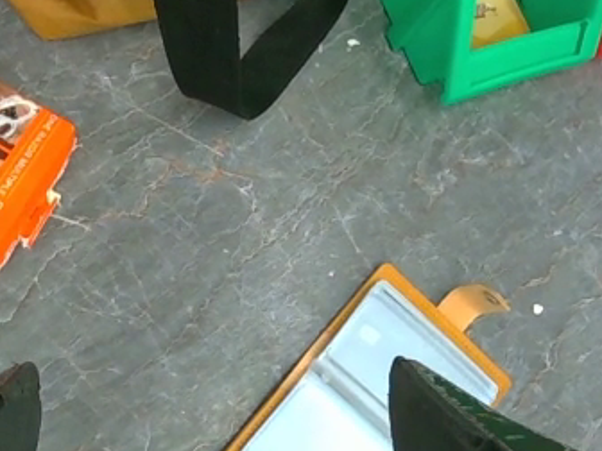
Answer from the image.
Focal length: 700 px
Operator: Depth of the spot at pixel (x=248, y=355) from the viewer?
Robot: 37.5 cm.
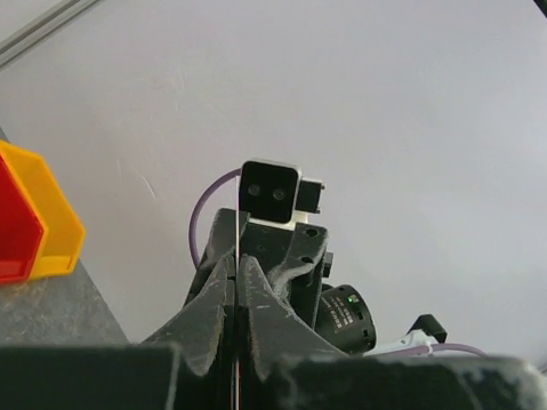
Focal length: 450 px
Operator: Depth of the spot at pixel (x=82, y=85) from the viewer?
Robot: 81.0 cm.
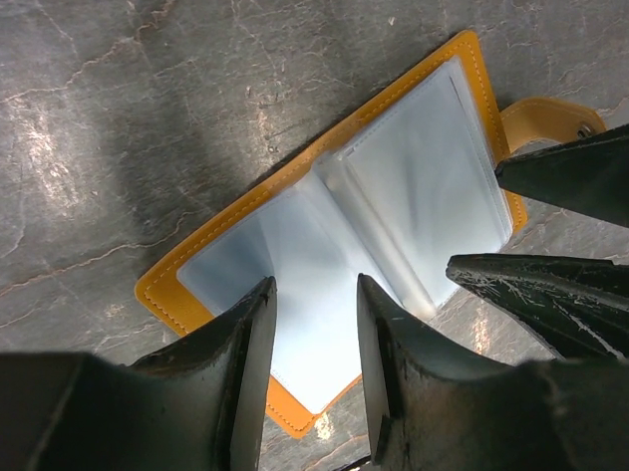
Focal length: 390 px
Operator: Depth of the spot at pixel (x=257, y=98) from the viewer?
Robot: 13.1 cm.
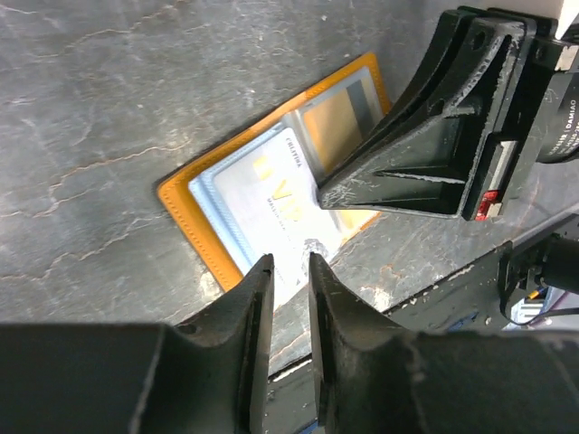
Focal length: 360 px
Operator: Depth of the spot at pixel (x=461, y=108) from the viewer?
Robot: 16.9 cm.
